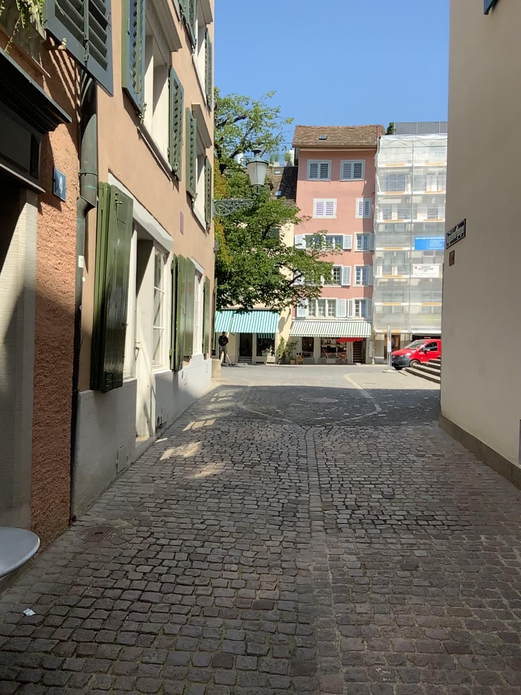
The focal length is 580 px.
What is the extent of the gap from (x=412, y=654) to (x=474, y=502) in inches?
88.1

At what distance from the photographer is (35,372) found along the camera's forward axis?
3258 mm

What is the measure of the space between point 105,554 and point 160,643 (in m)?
1.01

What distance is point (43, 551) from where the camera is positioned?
3383 mm

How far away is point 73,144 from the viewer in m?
3.67

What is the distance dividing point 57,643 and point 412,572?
6.15 ft

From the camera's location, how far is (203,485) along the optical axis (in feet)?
15.7

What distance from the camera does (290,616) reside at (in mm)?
2770

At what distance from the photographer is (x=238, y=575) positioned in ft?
10.4

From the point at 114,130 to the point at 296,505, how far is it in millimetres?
3449

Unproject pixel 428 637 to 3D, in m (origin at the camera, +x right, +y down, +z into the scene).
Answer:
(0.74, 1.30, 2.58)

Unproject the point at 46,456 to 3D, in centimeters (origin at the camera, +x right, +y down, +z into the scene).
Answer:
(-128, 66, 346)

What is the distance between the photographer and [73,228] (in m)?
3.70

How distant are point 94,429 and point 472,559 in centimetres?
282

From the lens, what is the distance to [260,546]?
3.60 meters

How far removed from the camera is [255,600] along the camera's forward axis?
2.92m

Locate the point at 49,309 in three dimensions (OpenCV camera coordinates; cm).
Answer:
(-126, -21, 343)

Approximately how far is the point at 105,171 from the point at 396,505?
3.44 m
